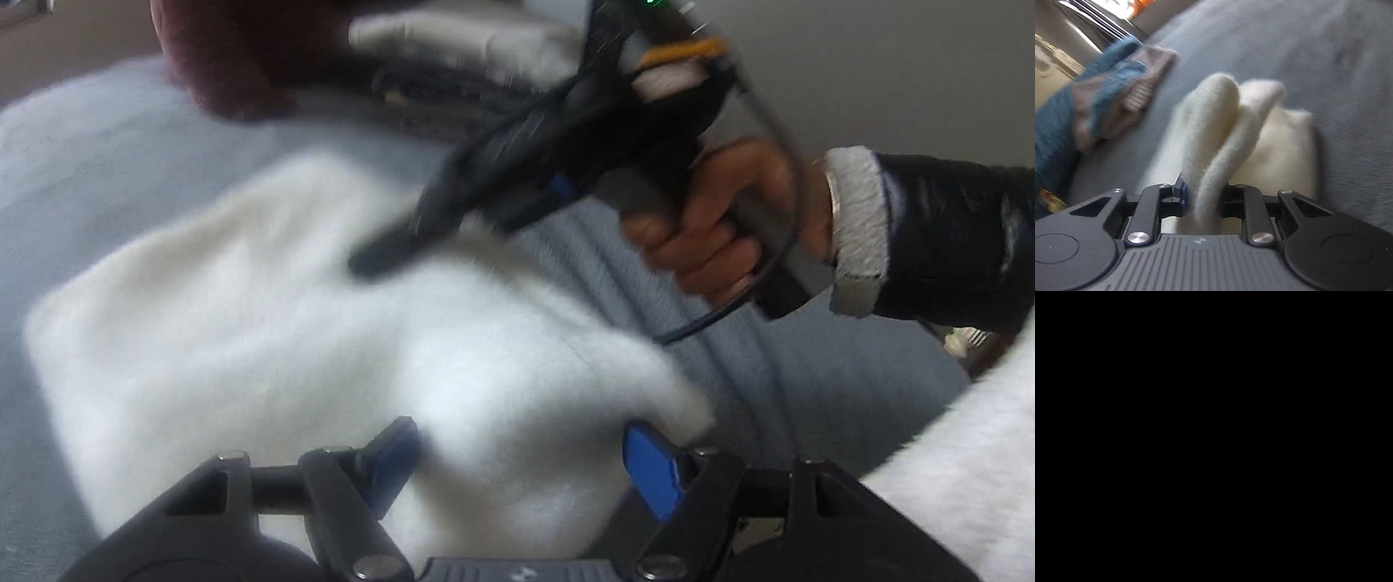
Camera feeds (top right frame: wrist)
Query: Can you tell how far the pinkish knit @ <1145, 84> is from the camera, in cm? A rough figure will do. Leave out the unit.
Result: 56
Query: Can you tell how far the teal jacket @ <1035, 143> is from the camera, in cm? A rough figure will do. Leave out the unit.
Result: 72
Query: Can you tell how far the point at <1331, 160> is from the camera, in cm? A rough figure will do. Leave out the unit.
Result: 18
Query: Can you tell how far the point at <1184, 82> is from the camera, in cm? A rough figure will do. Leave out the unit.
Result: 46
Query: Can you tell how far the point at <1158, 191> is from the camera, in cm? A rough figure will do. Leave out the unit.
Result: 9
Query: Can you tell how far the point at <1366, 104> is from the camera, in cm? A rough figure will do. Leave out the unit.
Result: 18
